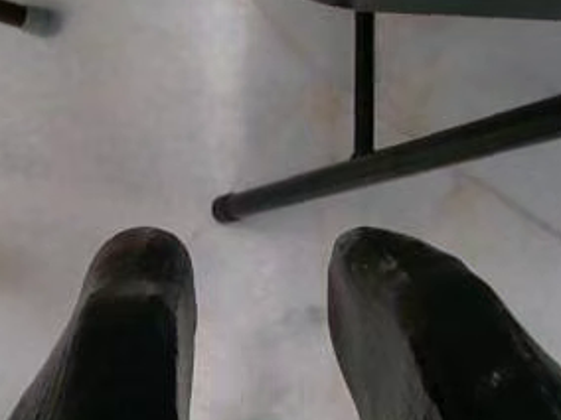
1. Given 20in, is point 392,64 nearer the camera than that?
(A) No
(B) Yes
A
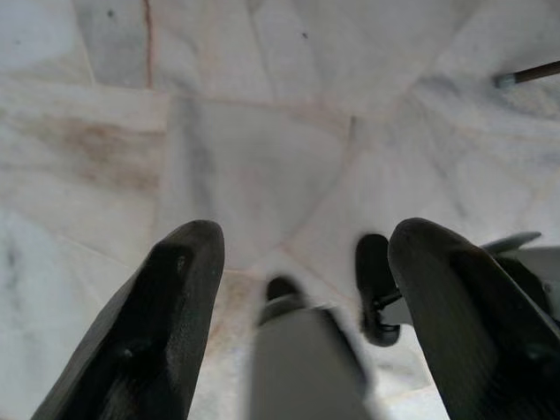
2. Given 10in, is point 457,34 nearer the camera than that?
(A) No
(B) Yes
A
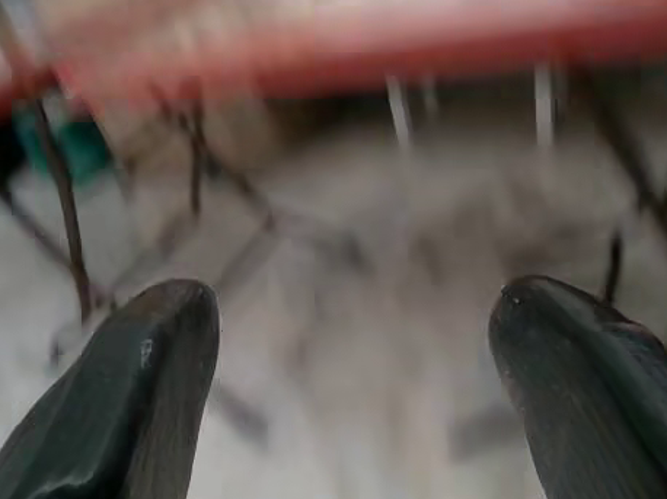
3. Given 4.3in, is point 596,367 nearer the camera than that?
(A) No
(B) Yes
B
